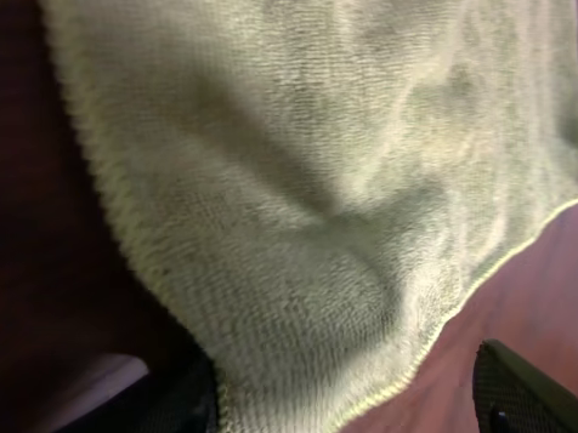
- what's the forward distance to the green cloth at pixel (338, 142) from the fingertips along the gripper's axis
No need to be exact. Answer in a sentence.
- Looking down the gripper's axis, the fingertips are behind the green cloth at pixel (338, 142) by 0.04 metres.
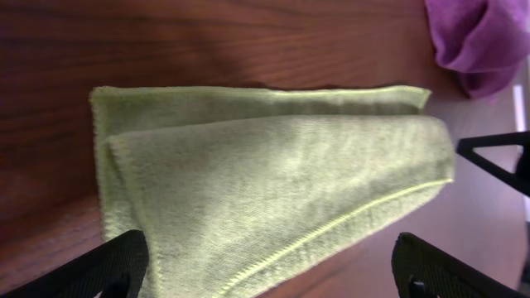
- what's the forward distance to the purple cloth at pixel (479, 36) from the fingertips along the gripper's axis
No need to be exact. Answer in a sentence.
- Looking down the gripper's axis, the fingertips are behind the purple cloth at pixel (479, 36) by 0.29 metres.
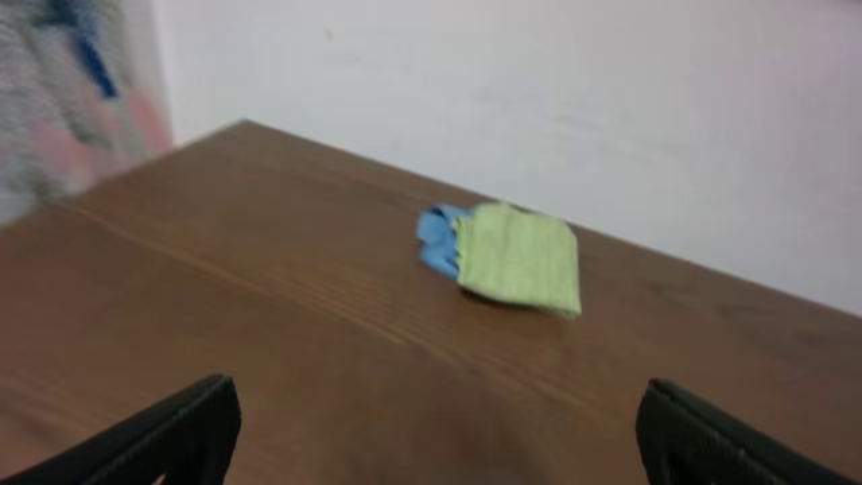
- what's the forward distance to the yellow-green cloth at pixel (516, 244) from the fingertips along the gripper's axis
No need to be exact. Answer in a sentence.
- Looking down the gripper's axis, the fingertips are behind the yellow-green cloth at pixel (516, 244) by 0.39 metres.
